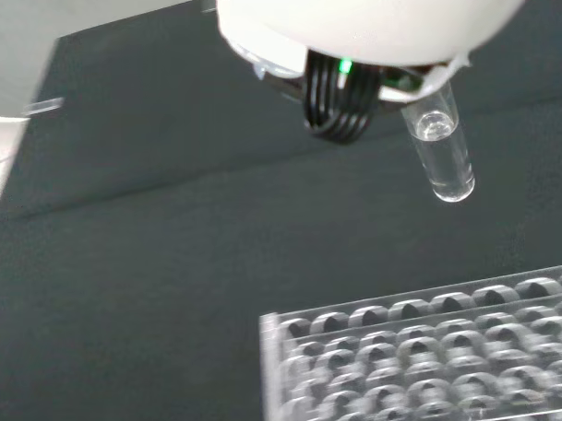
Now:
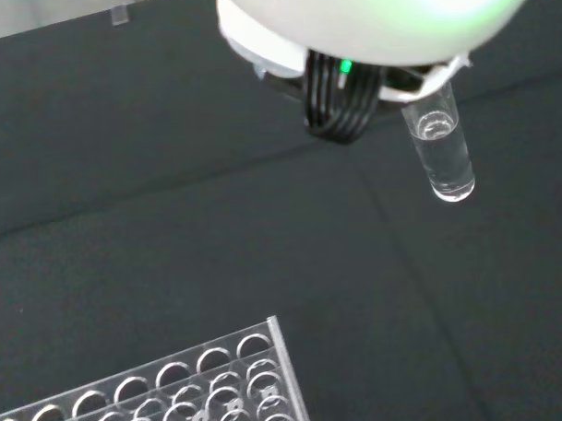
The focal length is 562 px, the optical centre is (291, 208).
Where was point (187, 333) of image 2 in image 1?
[540, 255]
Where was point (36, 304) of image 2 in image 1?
[375, 211]
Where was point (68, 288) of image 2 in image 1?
[405, 200]
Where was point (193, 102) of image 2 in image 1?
[516, 27]
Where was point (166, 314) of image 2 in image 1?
[513, 234]
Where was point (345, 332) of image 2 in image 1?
out of view
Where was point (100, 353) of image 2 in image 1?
[446, 262]
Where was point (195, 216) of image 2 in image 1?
[533, 141]
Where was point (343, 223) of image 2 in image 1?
out of view
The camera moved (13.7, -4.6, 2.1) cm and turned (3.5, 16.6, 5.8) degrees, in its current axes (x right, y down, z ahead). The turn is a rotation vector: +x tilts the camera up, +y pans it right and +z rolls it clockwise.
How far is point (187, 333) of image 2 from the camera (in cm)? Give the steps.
In image 1: (540, 255)
Lens distortion: small
Corrected for the turn = (540, 255) rotated by (-3.5, -16.6, -5.8) degrees = (369, 269)
Shift in x = 369 - 187 = 182 px
Pixels from centre = 369 - 291 = 78 px
Depth = (focal length * move right - pixels from centre * move ahead) / shift = (562 * 13.7 - 78 * 2.1) / 182 = (7699.4 - 163.8) / 182 = 7535.6 / 182 = 41.4 cm
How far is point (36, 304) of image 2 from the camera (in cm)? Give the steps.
In image 1: (375, 211)
Lens distortion: small
Corrected for the turn = (375, 211) rotated by (-3.5, -16.6, -5.8) degrees = (213, 245)
Shift in x = 213 - 36 = 177 px
Pixels from centre = 213 - 291 = -78 px
Depth = (focal length * move right - pixels from centre * move ahead) / shift = (562 * 13.7 - (-78) * 2.1) / 177 = (7699.4 - (-163.8)) / 177 = 7863.2 / 177 = 44.4 cm
